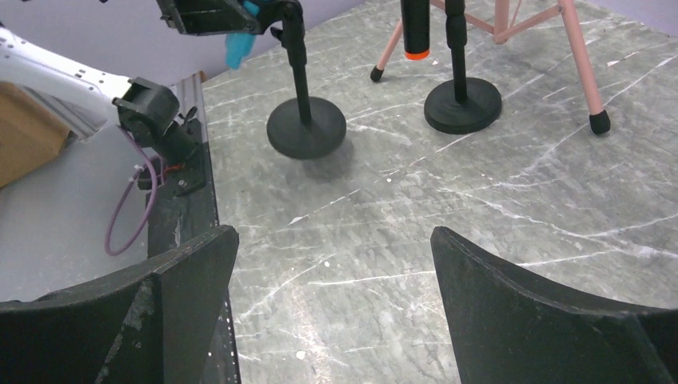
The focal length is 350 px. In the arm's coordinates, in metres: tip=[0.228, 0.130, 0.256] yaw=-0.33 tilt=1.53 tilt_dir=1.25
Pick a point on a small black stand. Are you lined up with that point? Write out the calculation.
Small black stand: pixel (462, 106)
Going straight down, the gripper lands at: (413, 360)
Offset right in the image ≈ 0.112 m
Offset up in the image ≈ 0.324 m
Image right, in the arm's axes = (cos(yaw), sin(yaw)) = (cos(-0.33), sin(-0.33)) = (0.946, -0.324)
Image up, in the arm's axes = (-sin(yaw), cos(yaw)) = (0.324, 0.946)
Move = offset right × image right + offset up × image up = 0.112 × (0.946, -0.324) + 0.324 × (0.324, 0.946) = (0.211, 0.270) m
Target = tip + move = (0.228, 0.130) + (0.211, 0.270) = (0.439, 0.400) m
Distance to move = √(0.211² + 0.270²) = 0.343 m
Lined up (within 0.02 m)? 0.343 ≥ 0.02, so no
